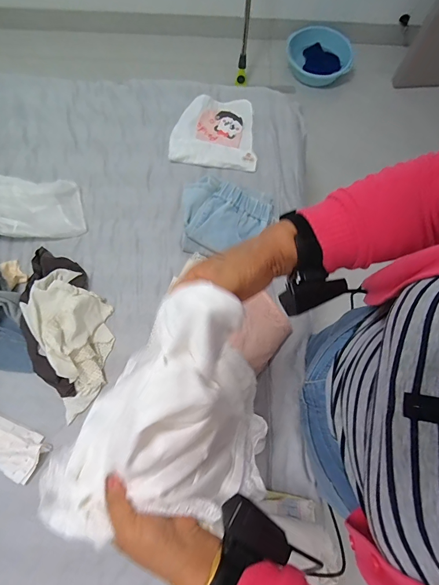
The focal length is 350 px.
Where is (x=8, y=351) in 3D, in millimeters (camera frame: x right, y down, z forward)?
(-467, 130, 772)

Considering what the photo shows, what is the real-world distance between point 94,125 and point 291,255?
2.793 ft

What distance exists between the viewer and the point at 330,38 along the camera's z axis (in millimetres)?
1751

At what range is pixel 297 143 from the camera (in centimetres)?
93.0

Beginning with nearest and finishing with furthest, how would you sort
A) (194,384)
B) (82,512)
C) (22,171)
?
(194,384)
(82,512)
(22,171)

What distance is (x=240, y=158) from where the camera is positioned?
35.72 inches

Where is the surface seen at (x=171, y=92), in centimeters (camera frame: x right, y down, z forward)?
(-13.3, -55.7, 96.9)

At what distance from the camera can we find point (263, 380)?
2.539ft

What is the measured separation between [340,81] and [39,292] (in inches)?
68.40

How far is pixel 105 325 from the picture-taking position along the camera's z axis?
31.02 inches

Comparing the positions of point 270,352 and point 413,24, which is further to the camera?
point 413,24

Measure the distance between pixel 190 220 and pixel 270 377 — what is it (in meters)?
0.398

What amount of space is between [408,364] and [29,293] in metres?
0.742

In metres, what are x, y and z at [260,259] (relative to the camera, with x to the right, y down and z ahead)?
(0.041, -0.032, 0.342)

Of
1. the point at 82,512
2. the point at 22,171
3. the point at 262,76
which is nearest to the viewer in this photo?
the point at 82,512

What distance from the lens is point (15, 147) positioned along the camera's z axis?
0.918 meters

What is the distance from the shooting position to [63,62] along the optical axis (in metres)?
1.675

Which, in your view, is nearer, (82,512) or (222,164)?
(82,512)

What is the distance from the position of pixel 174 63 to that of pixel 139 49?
0.170 meters

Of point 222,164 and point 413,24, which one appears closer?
point 222,164

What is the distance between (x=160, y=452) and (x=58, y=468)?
0.498ft

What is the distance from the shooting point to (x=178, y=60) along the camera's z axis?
1676 mm

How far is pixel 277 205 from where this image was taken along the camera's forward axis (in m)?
0.905
